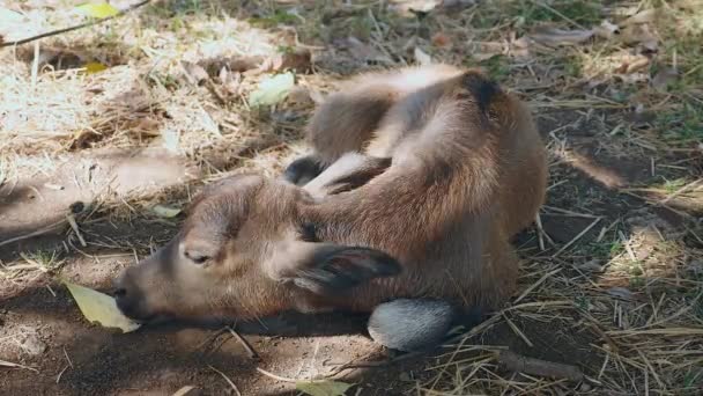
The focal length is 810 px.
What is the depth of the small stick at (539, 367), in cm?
325.8
